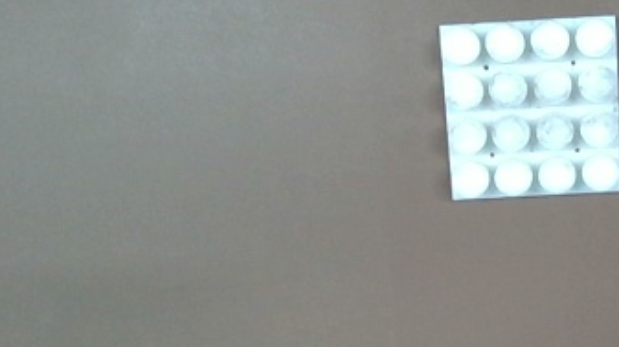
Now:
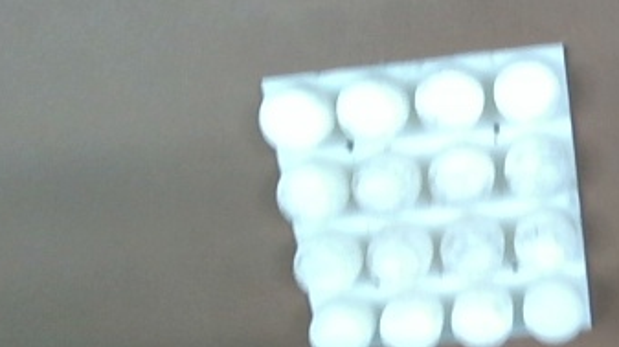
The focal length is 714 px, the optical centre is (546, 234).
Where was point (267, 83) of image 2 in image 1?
[443, 28]
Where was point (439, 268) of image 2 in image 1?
[533, 143]
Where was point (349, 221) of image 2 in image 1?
[481, 112]
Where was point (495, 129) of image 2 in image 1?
[572, 63]
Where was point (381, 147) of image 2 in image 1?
[507, 66]
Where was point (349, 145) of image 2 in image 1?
[486, 67]
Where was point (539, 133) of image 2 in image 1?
[598, 64]
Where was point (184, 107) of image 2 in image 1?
[391, 39]
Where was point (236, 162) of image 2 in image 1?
[416, 74]
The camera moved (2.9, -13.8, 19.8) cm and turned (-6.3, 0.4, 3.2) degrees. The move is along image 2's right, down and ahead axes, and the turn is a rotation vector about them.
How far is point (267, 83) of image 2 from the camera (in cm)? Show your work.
Same point in image 1: (443, 28)
Lens distortion: small
With the camera's turn undone = (443, 28) rotated by (6.3, -0.4, -3.2) degrees = (420, -54)
Disparity in x = 420 - 267 = 153 px
Pixels from centre = 420 - 546 = -126 px
Depth = (focal length × move right - pixels from centre × move ahead) / disparity = (714 × 2.9 - (-126) × 19.8) / 153 = (2070.6 - (-2494.8)) / 153 = 4565.4 / 153 = 29.8 cm
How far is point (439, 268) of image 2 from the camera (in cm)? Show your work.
Same point in image 1: (533, 143)
Lens distortion: small
With the camera's turn undone = (533, 143) rotated by (6.3, -0.4, -3.2) degrees = (520, 63)
Disparity in y = 63 - 268 = -205 px
Pixels from centre = 63 - 234 = -171 px
Depth = (focal length × move down - pixels from centre × move ahead) / disparity = (714 × (-13.8) - (-171) × 19.8) / (-205) = (-9853.2 - (-3385.8)) / (-205) = -6467.4 / (-205) = 31.5 cm
